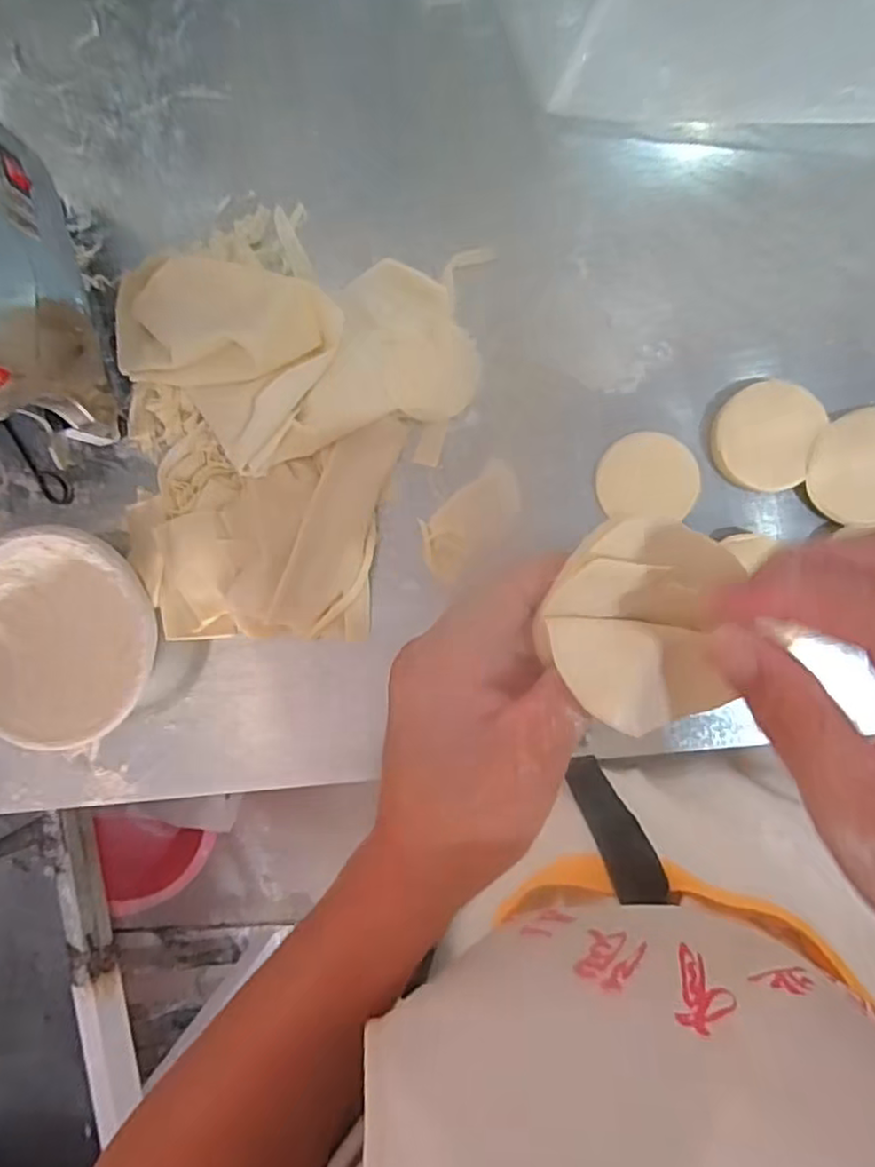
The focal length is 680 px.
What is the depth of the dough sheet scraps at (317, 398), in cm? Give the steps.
Edges: (300, 208), (300, 638)
Physical size: about 37.0 cm
Size in the image = 638 - 208 = 430 px
Depth = focal length * physical size / size in the image = 680 * 37.0 / 430 = 58.5 cm
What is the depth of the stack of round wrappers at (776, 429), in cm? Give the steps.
Edges: (711, 422), (828, 422)
Physical size: about 9.6 cm
Size in the image = 828 - 711 = 117 px
Depth = focal length * physical size / size in the image = 680 * 9.6 / 117 = 55.8 cm
